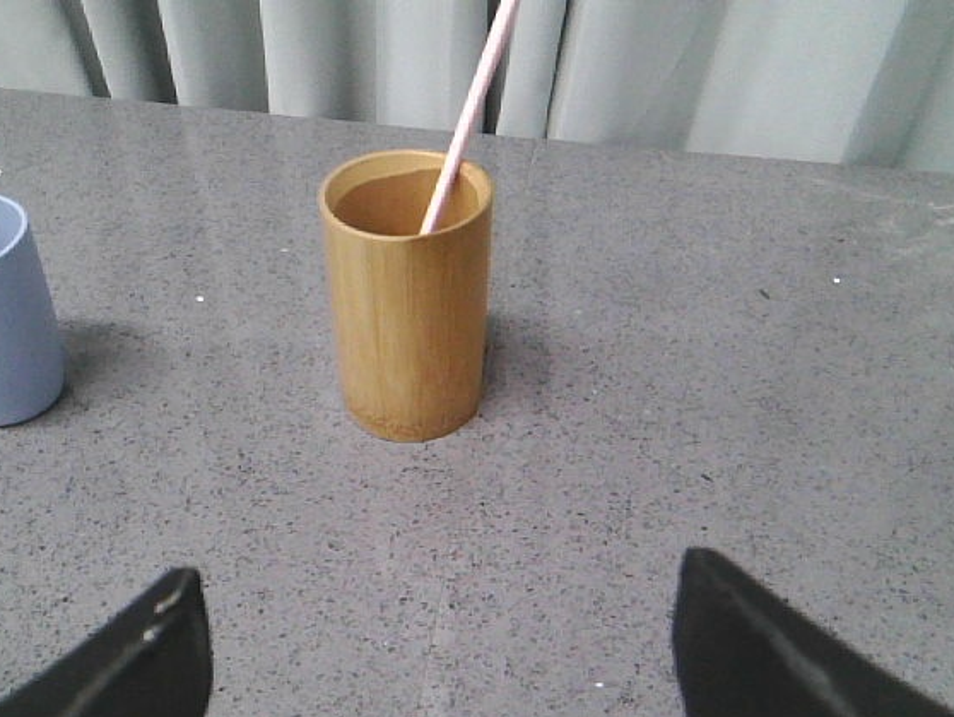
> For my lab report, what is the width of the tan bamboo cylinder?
76 mm.
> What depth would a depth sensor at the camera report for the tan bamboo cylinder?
377 mm.
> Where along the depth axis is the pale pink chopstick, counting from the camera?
401 mm.
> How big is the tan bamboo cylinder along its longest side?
147 mm.
